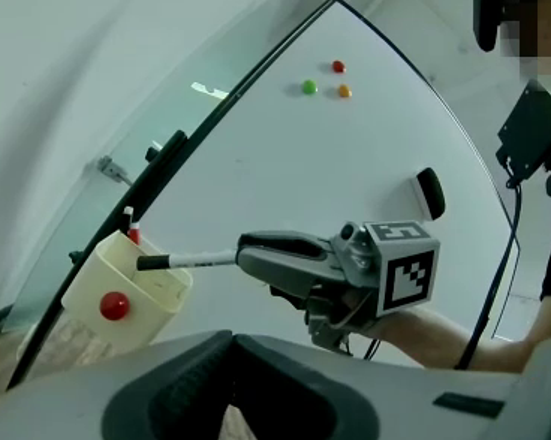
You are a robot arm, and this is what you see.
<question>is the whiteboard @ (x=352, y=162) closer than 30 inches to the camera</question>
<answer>yes</answer>
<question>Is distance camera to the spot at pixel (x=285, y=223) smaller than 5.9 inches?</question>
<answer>no</answer>
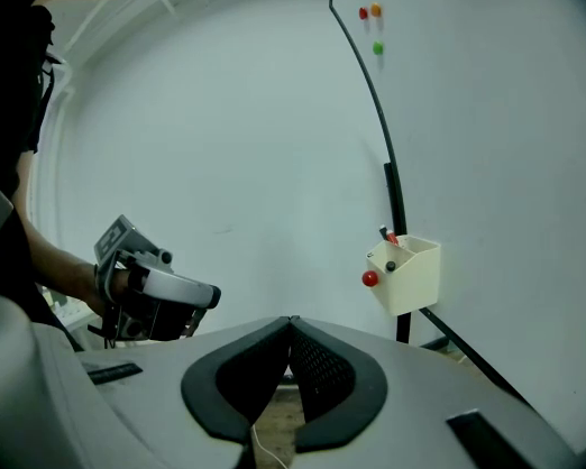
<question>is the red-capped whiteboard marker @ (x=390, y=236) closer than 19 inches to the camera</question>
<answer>yes</answer>
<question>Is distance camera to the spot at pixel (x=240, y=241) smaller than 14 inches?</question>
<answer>no</answer>
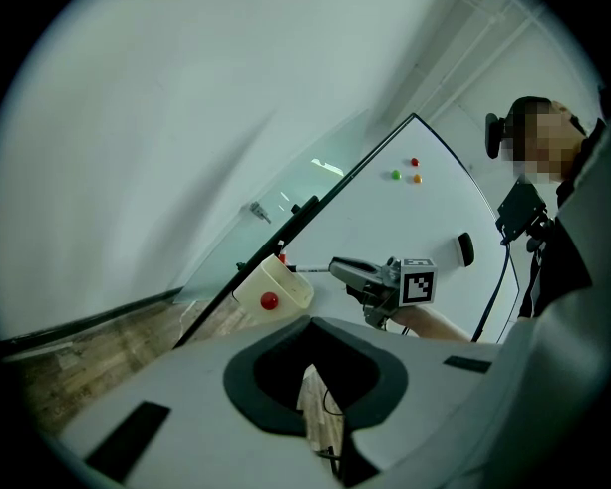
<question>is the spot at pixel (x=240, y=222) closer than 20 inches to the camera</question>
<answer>no</answer>
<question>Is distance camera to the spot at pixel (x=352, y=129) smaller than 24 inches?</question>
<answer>no</answer>
